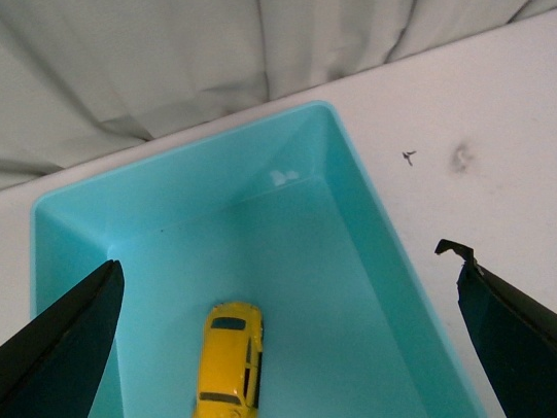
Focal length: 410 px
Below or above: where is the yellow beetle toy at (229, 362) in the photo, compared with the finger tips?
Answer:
below
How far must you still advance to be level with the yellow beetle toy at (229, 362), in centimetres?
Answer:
10.8 centimetres
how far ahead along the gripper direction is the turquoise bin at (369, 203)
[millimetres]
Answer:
159 millimetres
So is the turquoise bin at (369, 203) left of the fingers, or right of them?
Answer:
right
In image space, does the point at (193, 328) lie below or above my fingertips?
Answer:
below
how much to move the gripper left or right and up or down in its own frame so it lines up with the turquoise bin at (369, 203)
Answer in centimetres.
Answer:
7.7 centimetres right and 8.8 centimetres down
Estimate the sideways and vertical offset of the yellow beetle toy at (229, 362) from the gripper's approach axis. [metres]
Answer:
0.020 metres left and 0.189 metres down
